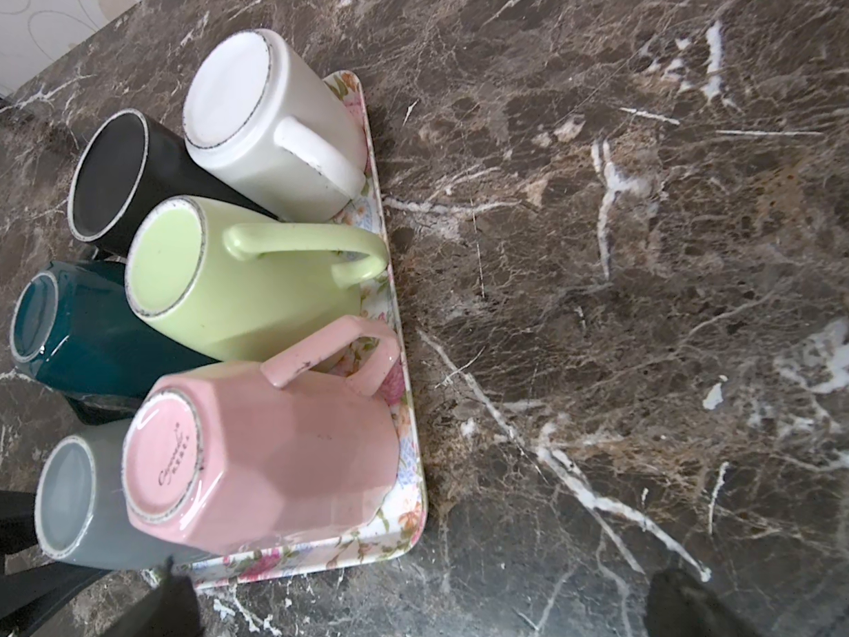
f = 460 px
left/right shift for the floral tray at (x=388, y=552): 2.0 centimeters to the left.
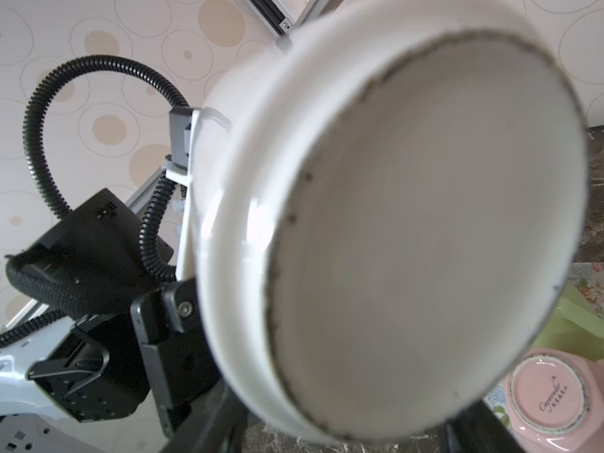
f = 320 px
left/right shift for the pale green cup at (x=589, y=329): 19.4 centimeters to the right.
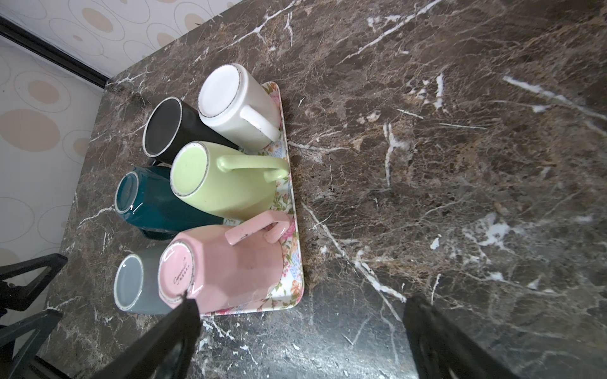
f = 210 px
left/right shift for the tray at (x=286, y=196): 2.3 centimeters to the left.
